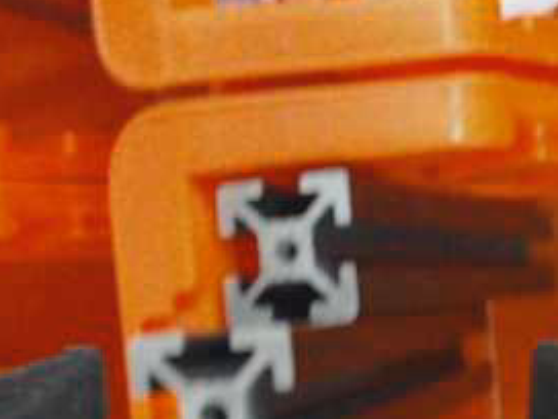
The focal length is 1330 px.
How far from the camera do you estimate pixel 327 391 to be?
169 mm

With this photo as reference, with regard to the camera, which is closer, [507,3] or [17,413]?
[17,413]

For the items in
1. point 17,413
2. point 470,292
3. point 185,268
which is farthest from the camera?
point 470,292

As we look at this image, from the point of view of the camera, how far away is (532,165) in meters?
0.223

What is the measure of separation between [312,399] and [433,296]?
63mm

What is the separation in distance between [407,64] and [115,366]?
0.498 ft

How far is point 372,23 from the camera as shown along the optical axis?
0.624 feet

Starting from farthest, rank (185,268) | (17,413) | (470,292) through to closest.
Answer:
1. (470,292)
2. (185,268)
3. (17,413)

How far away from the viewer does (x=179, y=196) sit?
0.629 feet

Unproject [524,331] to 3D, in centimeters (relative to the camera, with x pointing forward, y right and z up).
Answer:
(31.5, 5.8, -2.9)

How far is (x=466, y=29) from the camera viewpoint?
19.0 cm

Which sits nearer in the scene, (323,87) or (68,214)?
(323,87)

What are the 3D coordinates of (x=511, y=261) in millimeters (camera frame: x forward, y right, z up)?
(281, 49, -11)

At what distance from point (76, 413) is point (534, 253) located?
0.636ft

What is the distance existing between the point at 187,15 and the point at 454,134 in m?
0.042

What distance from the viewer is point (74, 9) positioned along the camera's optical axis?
13.64 inches

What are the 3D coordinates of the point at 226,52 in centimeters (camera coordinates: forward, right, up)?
(19.2, -0.7, 2.2)

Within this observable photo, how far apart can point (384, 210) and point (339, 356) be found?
0.034m

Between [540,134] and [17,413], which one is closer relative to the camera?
[17,413]

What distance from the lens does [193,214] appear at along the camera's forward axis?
7.55 inches

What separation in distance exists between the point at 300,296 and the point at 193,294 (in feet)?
0.050

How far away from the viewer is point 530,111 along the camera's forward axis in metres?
0.203

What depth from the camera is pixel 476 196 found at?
0.254 m
